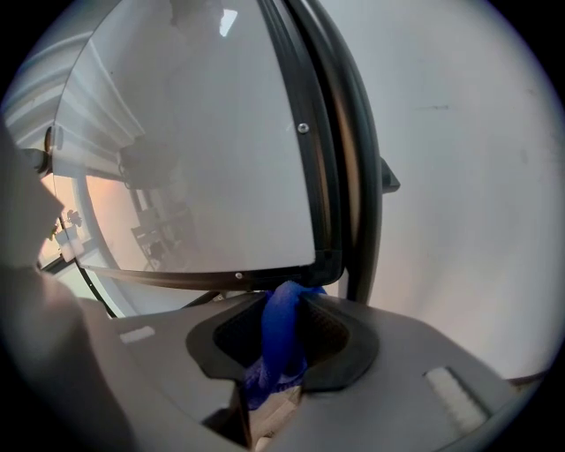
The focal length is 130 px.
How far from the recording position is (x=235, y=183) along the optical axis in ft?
0.25

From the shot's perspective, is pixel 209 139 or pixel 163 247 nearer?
pixel 209 139

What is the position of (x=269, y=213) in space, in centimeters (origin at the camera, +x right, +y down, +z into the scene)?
(-0.9, -0.7, 8.3)

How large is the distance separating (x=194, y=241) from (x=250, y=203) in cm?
5.8

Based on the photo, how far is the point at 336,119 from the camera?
5.5 centimetres

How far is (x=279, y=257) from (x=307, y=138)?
77mm

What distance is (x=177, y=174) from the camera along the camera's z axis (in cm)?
7.6

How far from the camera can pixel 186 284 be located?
4.22 inches

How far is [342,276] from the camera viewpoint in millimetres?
95

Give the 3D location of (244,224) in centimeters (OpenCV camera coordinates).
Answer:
(-2.6, 0.0, 8.6)

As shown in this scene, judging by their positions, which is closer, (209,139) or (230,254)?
(209,139)

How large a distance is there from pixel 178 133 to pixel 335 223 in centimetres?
12.0

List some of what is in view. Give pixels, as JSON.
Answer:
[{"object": "blue cloth", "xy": [283, 335]}]

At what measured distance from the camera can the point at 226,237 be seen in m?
0.09

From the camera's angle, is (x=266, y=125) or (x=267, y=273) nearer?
(x=266, y=125)

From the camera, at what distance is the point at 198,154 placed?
7.1 cm

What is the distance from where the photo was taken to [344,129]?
5.5 centimetres

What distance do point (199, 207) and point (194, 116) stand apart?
0.06m
